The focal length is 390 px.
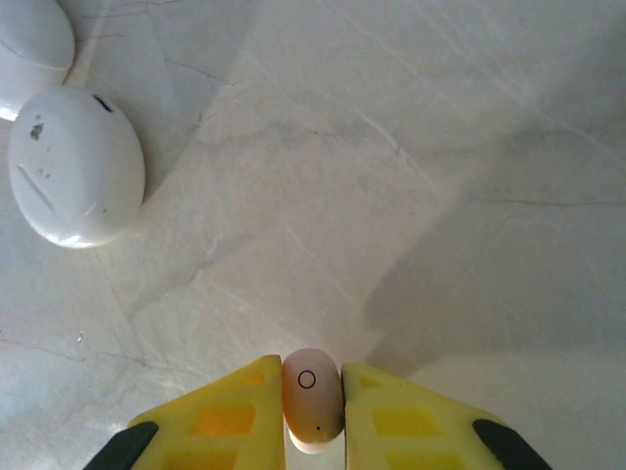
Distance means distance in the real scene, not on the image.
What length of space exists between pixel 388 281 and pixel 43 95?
0.112 meters

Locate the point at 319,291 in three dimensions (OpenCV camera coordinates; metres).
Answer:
(0.003, 0.014, 0.101)

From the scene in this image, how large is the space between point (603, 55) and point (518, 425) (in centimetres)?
7.6

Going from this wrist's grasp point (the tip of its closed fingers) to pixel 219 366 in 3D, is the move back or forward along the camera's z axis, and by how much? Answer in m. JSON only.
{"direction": "forward", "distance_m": 0.029}

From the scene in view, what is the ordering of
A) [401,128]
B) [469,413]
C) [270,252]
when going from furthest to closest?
[270,252]
[401,128]
[469,413]

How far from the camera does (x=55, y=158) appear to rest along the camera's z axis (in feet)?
0.359

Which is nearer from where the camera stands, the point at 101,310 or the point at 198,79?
the point at 198,79

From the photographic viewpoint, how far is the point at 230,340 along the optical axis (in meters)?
0.118

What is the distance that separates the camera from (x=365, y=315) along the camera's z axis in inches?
3.79

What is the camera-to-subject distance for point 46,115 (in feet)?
0.358

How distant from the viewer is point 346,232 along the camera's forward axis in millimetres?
95

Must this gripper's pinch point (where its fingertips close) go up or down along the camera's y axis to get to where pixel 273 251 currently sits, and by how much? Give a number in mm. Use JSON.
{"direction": "up", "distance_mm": 31}

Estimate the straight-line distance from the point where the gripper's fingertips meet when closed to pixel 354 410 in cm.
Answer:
2.7

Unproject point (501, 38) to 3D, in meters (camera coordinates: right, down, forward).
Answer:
(0.038, -0.039, 0.075)

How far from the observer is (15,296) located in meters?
0.172

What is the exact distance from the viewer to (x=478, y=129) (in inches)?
3.10

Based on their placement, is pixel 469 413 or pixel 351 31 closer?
pixel 469 413

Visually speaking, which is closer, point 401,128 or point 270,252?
point 401,128

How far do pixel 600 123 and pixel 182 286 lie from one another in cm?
11.4

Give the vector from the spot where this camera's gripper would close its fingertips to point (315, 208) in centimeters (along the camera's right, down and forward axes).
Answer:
(0.0, -4.2, 0.5)

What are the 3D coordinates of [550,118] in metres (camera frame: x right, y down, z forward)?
(0.046, -0.022, 0.073)

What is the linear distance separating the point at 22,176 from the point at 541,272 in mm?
145

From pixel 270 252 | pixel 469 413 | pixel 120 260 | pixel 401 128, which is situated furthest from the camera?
pixel 120 260

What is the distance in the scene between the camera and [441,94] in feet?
0.266

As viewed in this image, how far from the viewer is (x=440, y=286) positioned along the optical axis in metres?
0.087

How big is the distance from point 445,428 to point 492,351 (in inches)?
1.15

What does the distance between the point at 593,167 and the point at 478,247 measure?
0.025 m
